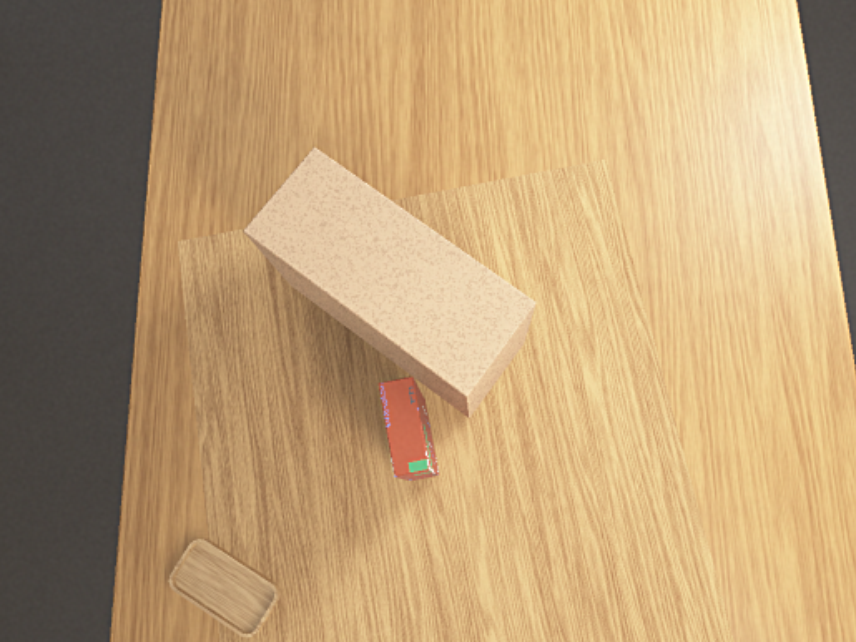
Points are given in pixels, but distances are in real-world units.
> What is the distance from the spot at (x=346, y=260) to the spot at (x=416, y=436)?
13.3 centimeters
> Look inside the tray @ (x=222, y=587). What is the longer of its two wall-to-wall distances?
8.1 centimeters
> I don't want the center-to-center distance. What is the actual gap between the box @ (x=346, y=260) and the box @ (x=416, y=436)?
1.0 centimeters
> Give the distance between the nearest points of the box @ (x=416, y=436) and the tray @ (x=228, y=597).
13.6 centimeters
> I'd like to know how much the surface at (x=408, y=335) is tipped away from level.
0°
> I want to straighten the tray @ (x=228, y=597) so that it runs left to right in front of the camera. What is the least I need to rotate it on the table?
31°
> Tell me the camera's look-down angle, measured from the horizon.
77°
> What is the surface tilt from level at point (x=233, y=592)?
0°
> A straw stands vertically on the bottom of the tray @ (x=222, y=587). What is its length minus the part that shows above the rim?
0.8 centimeters
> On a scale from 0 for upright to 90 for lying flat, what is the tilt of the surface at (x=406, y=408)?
90°
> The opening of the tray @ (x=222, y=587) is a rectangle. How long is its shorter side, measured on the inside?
4.0 centimeters
